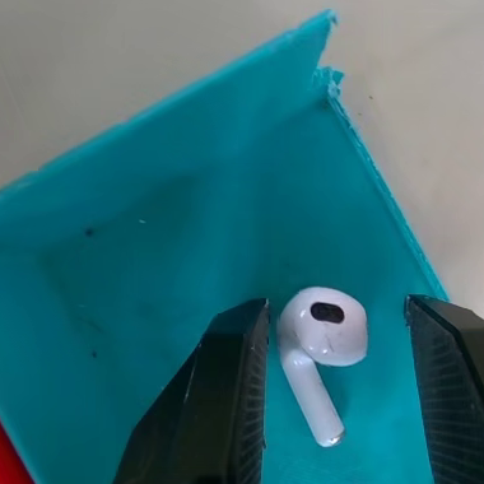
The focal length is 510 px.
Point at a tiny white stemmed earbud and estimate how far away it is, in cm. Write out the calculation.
Position in the image: (322, 344)
Edge pixels: (322, 287), (322, 446)
Span in the image = 446 - 287 = 159 px
Real span ≈ 3.2 cm
Depth = focal length * real span / span in the image = 510 * 3.2 / 159 = 10.3 cm
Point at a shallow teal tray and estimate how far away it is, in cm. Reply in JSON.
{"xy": [102, 284], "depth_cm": 10.5}
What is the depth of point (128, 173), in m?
0.09
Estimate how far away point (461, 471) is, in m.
0.07
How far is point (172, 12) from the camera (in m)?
0.11
